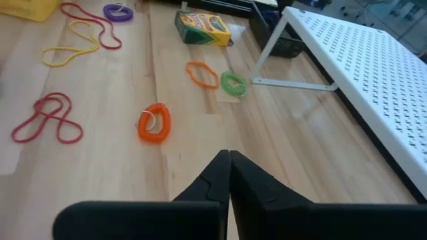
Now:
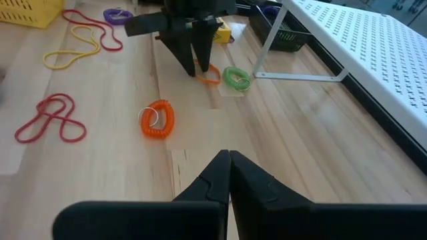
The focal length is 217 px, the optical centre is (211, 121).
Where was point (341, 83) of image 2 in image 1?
[335, 92]
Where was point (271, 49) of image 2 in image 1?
[269, 56]
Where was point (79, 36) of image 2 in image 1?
[78, 32]
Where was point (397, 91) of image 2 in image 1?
[385, 114]
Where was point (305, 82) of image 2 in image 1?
[300, 90]
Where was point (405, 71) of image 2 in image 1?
[394, 92]
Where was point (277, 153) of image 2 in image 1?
[268, 161]
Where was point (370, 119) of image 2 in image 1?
[359, 129]
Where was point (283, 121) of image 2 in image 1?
[276, 129]
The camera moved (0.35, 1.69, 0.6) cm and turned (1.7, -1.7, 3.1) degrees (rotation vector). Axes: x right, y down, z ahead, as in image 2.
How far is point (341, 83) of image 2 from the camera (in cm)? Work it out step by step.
Match in image 1: (335, 92)
Lens distortion: small
Without the rotation = (335, 92) rotated by (-1.7, 1.7, -3.1) degrees = (342, 91)
Parallax in y = 91 - 83 = 8 px, too small to triangulate
Depth by eye ~ 45.8 cm
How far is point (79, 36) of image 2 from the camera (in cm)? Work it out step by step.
Match in image 1: (78, 32)
Lens distortion: small
Without the rotation = (78, 32) rotated by (-1.7, 1.7, -3.1) degrees = (84, 48)
Parallax in y = 48 - 36 = 12 px
Pixels from centre = 48 - 121 = -73 px
Depth = (focal length * move down - pixels from centre * move ahead) / parallax = (217 * 1.69 - (-73) * 0.6) / 12 = (366.73 - (-43.8)) / 12 = 410.53 / 12 = 34.2 cm
